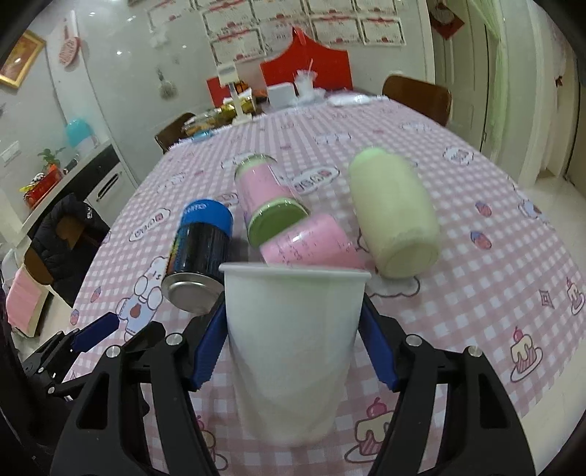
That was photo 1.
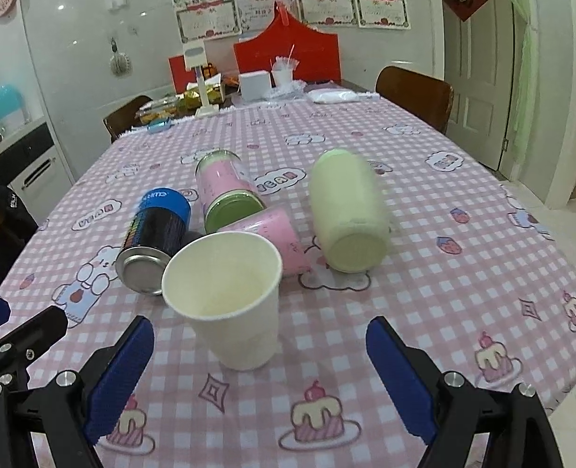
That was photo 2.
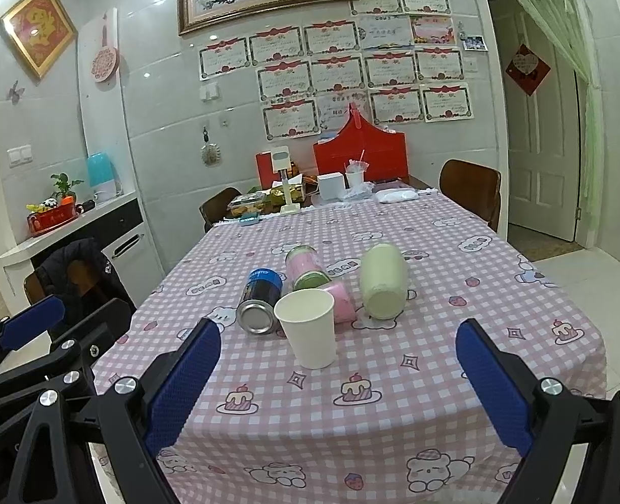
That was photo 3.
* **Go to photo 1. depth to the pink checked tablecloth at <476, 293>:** 16 centimeters
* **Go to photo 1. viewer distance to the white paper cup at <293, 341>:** 9 centimeters
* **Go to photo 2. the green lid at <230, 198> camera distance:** 28 centimeters
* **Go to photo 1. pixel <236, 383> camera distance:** 10 centimeters
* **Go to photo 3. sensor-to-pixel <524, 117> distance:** 188 centimeters
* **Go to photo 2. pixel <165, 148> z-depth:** 61 centimeters
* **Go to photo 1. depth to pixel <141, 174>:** 128 centimeters
